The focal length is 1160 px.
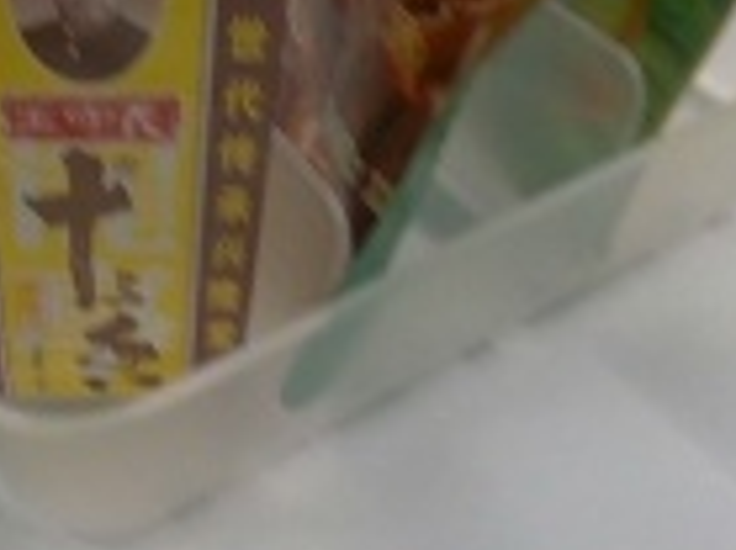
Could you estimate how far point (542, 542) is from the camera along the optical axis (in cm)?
22.9

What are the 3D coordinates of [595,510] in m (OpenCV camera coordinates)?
(0.046, 0.048, 0.235)

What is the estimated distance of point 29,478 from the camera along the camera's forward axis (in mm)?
198

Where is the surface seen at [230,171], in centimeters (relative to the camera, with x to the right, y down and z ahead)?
(-2.3, -1.7, 19.3)

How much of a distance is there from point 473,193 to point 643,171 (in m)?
0.056

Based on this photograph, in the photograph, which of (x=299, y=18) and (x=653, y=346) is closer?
(x=299, y=18)

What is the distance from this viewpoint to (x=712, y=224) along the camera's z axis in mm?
295

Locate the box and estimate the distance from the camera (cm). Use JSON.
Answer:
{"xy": [92, 124], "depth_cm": 18.2}

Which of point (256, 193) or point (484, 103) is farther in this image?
point (484, 103)

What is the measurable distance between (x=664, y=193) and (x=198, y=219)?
0.110m

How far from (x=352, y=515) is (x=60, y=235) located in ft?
0.269

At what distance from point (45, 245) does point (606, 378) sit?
12.7 cm

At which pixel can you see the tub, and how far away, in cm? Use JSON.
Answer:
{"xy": [177, 462], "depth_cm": 20.7}

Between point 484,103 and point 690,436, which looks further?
point 484,103

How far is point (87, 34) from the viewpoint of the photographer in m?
0.171

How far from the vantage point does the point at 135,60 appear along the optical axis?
0.575 ft

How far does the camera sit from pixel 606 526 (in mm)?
233

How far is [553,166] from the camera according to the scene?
261 millimetres

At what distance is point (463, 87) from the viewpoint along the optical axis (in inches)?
7.94
